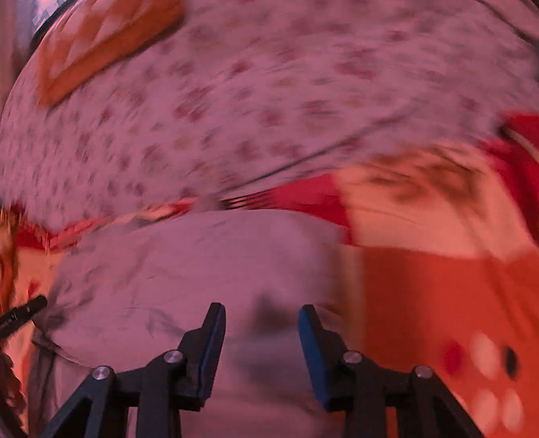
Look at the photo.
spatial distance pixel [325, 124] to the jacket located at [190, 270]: 24.9 centimeters.
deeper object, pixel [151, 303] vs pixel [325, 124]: Pixel [325, 124].
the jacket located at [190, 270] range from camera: 20.6 centimeters.
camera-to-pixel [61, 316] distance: 21.5 centimeters.
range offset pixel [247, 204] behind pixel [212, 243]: 11.3 centimeters.
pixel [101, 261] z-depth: 25.2 centimeters.
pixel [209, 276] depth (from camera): 19.9 centimeters.
